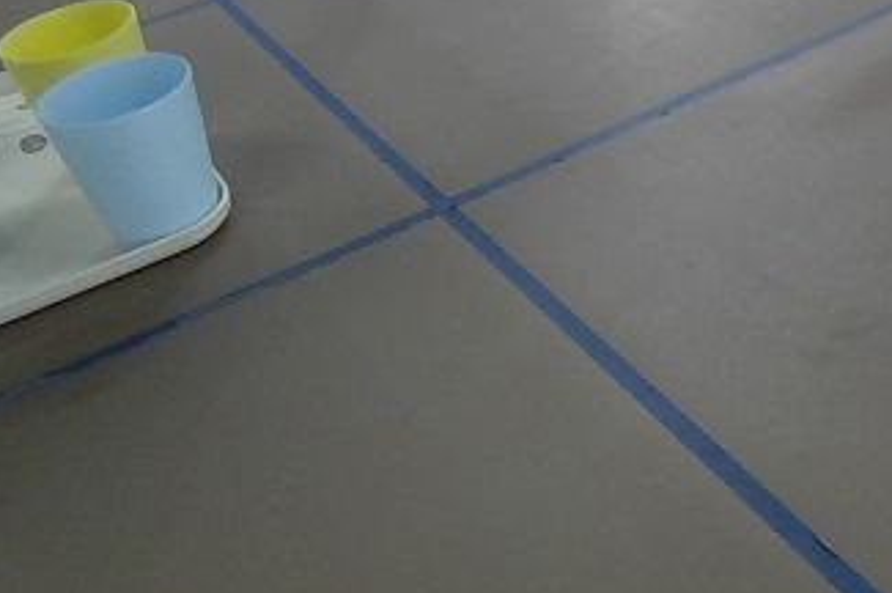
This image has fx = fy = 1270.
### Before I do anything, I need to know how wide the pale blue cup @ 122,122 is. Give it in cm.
About 6.8 cm, judging by the image.

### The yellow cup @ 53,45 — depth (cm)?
74.1 cm from the camera.

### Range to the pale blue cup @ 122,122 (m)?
That's 0.613 m.

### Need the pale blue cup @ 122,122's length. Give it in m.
close to 0.098 m

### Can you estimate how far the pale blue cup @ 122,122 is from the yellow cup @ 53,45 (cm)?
Around 16.7 cm, point to point.

